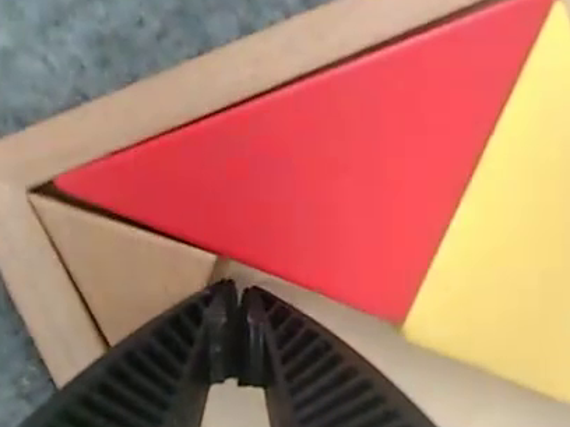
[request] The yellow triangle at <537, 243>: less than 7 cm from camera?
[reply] Nope.
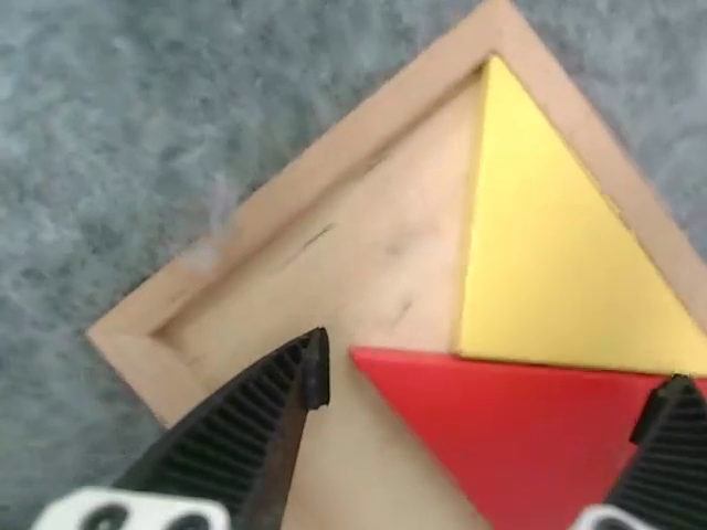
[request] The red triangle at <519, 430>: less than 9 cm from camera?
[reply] Nope.
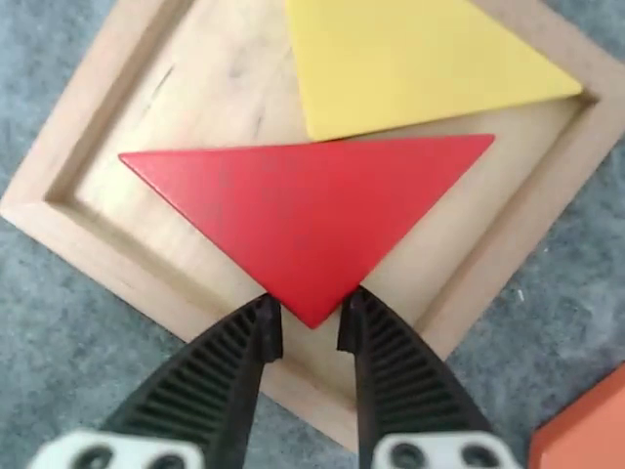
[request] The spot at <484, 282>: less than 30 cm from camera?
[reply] Yep.
